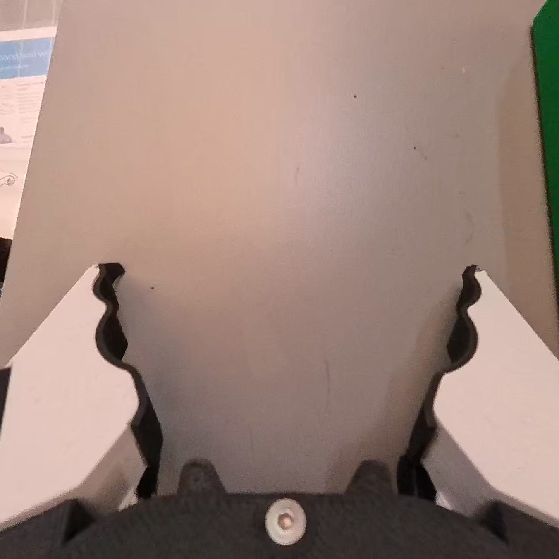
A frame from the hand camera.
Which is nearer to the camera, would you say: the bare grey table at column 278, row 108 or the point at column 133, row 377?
The point at column 133, row 377

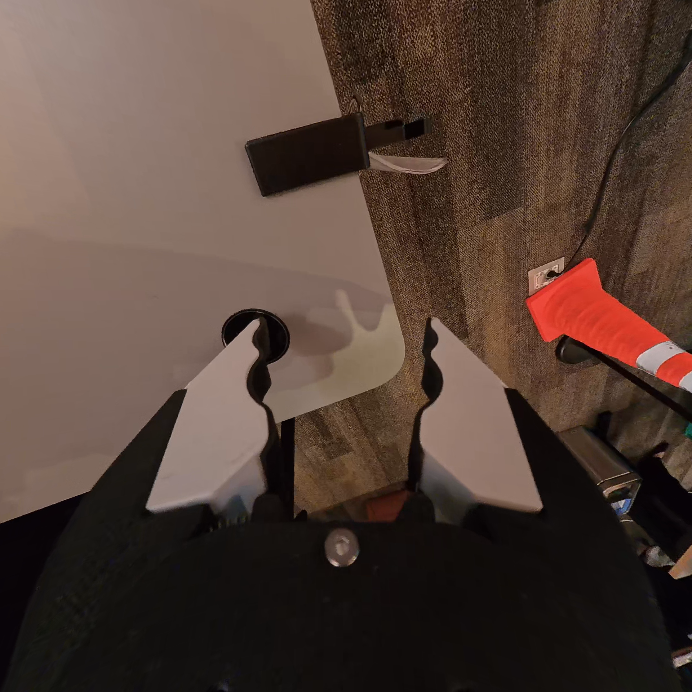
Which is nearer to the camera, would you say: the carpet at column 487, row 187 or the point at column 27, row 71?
The point at column 27, row 71

